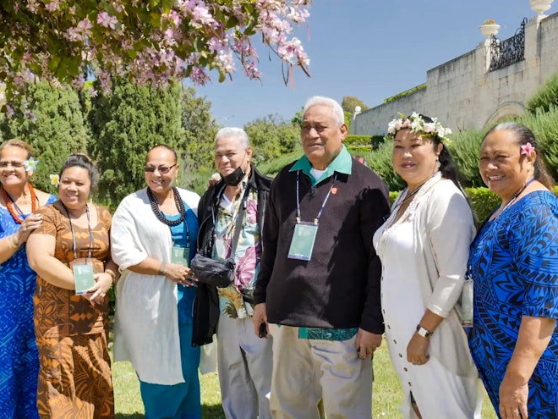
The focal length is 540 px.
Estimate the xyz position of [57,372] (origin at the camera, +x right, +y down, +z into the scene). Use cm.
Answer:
(-145, 106, 353)

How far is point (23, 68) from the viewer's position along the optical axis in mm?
5749

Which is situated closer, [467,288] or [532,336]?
[532,336]

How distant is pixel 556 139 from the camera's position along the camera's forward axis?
781 cm

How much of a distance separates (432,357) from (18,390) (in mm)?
2912

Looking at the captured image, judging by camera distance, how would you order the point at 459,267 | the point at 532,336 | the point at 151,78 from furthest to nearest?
the point at 151,78
the point at 459,267
the point at 532,336

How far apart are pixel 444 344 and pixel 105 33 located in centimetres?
314

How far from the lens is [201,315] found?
12.5ft

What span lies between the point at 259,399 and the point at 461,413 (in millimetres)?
1779

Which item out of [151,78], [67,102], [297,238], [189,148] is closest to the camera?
[297,238]

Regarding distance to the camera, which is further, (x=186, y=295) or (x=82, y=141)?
(x=82, y=141)

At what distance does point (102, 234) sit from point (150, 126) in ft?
43.5

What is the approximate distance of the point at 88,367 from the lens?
366cm

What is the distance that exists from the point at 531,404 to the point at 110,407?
278 centimetres

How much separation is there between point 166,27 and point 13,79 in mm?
3103

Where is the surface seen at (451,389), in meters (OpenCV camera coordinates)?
(0.78, 0.82, 2.48)

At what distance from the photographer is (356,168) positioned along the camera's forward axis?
3155 millimetres

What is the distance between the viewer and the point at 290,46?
3.46 m

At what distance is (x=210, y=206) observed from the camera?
154 inches

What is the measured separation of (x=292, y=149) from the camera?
1436 inches

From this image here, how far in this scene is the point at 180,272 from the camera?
3.80 meters

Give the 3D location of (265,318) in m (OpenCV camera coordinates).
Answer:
(-0.09, 0.69, 3.43)

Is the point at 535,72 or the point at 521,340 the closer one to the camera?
the point at 521,340
